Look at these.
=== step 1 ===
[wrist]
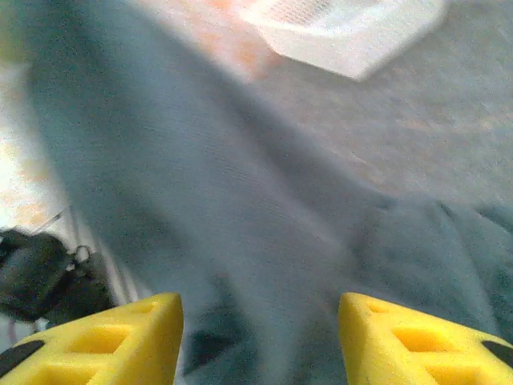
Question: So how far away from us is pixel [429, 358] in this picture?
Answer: Approx. 5.9 cm

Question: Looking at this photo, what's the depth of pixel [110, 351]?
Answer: Approx. 7.3 cm

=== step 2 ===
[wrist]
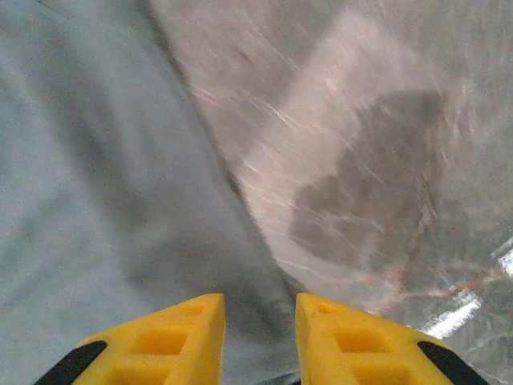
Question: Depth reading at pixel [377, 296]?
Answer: Approx. 12.1 cm

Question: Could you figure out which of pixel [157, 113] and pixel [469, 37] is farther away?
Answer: Pixel [157, 113]

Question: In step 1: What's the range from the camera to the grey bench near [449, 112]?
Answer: Approx. 39.1 cm

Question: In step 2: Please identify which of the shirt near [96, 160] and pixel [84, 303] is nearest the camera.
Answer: The shirt near [96, 160]

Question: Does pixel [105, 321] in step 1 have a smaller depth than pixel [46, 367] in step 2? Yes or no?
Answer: Yes

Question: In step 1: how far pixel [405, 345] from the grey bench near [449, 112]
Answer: Approx. 40.3 cm

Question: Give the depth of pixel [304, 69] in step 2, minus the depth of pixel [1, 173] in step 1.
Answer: -44.8 cm

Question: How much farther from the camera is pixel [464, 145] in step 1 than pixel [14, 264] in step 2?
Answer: 13.6 cm

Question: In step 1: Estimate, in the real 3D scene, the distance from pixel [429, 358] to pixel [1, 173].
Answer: Approx. 71.5 cm

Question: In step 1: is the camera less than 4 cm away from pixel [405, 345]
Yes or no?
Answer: No

